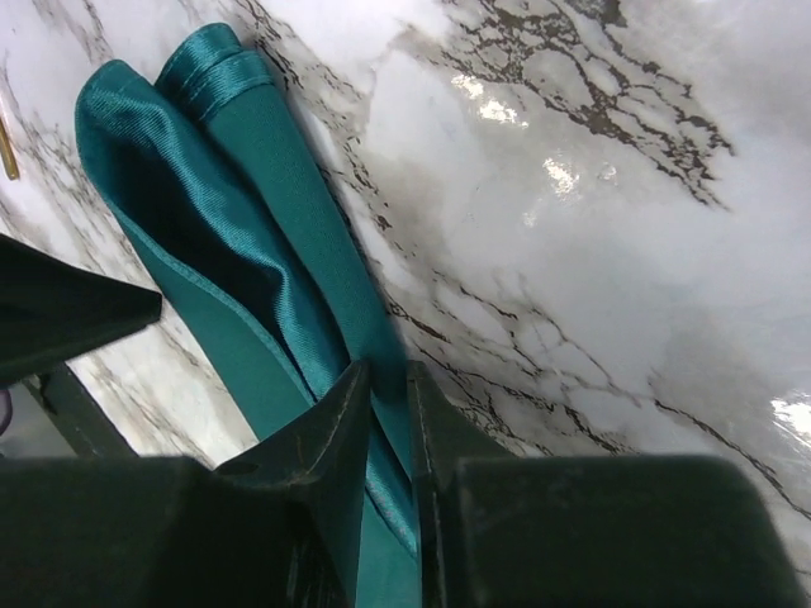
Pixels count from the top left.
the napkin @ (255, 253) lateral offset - Left by 38 millimeters.
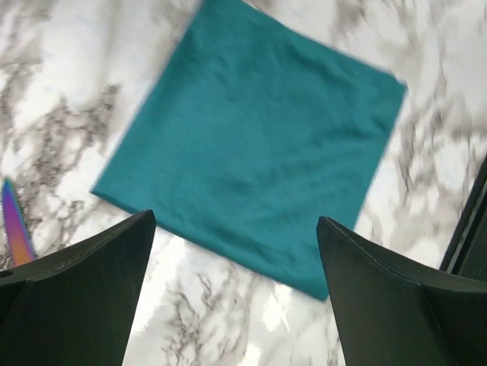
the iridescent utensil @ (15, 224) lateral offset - Left by 211 millimeters.
